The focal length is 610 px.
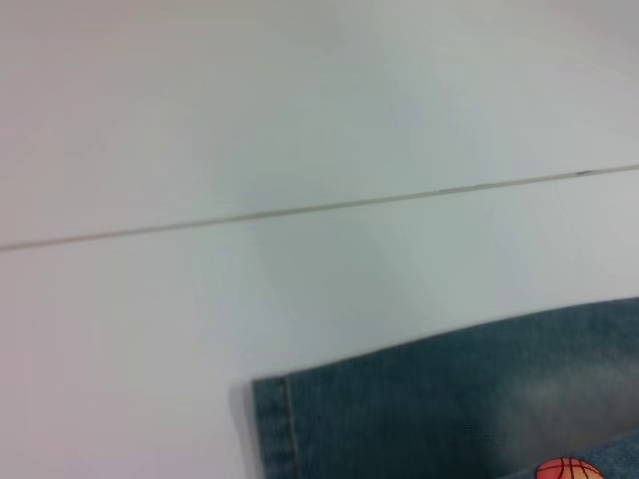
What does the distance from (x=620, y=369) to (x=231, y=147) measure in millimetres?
283

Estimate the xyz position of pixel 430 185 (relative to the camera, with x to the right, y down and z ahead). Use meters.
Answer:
(0.086, -0.042, 0.446)

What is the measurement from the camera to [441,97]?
0.53 metres

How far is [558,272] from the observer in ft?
1.38

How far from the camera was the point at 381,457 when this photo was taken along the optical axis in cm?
29.7

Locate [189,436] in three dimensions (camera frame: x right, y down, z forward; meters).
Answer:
(-0.056, 0.088, 0.278)

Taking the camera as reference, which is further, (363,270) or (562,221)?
(562,221)

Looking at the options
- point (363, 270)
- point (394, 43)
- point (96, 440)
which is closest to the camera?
point (96, 440)

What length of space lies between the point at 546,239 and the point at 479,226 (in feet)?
0.17

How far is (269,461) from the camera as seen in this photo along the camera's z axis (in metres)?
0.28

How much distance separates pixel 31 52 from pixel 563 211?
40.1cm

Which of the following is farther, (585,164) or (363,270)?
(585,164)

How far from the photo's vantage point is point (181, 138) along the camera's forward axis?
407mm

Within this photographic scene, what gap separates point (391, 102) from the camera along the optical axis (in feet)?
1.64

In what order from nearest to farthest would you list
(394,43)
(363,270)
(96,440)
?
(96,440), (363,270), (394,43)

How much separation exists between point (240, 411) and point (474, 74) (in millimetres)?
406

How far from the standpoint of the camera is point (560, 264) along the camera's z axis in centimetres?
42.5

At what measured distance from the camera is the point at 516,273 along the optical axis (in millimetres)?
408

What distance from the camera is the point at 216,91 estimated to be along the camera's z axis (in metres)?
0.45

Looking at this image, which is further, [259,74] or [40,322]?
[259,74]

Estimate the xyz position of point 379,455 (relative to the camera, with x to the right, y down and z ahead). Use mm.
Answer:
(33, 103, 297)

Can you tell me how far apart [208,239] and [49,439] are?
0.453ft

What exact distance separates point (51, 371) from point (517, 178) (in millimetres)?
360
